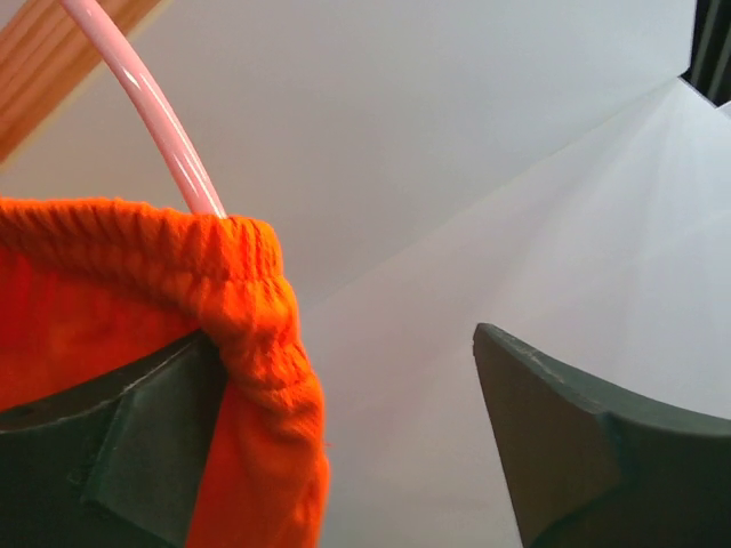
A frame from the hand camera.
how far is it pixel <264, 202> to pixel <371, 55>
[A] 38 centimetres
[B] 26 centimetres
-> [B] 26 centimetres
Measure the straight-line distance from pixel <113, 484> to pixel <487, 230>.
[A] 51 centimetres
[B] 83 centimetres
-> [B] 83 centimetres
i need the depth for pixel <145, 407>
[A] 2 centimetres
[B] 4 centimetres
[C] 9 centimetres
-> [C] 9 centimetres
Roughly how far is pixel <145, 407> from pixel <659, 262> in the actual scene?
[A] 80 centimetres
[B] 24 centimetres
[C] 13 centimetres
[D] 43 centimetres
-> [A] 80 centimetres
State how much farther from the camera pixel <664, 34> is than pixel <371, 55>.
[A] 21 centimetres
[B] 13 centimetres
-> [B] 13 centimetres
